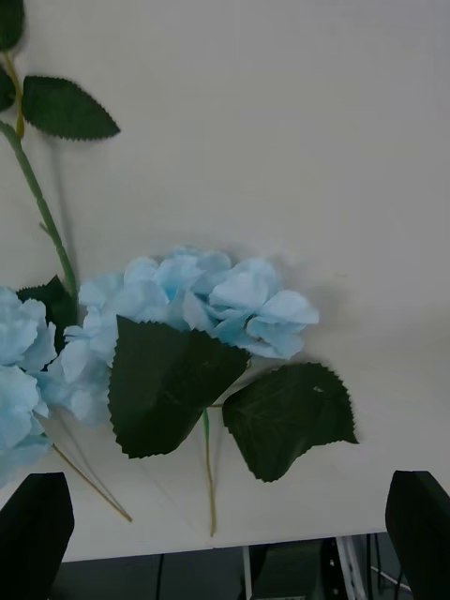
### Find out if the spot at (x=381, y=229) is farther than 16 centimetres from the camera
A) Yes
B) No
A

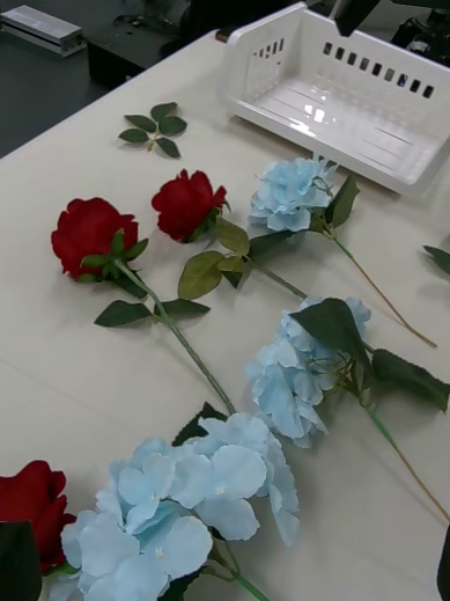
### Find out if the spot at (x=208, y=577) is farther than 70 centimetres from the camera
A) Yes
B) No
B

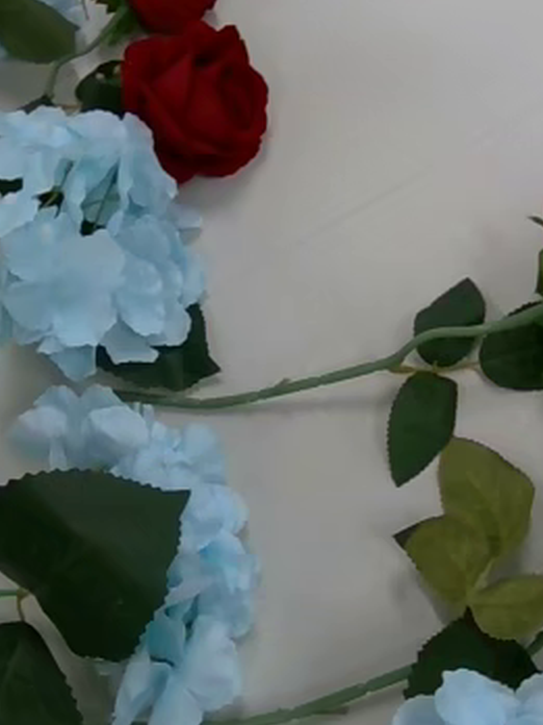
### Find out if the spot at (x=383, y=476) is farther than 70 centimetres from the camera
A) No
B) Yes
A

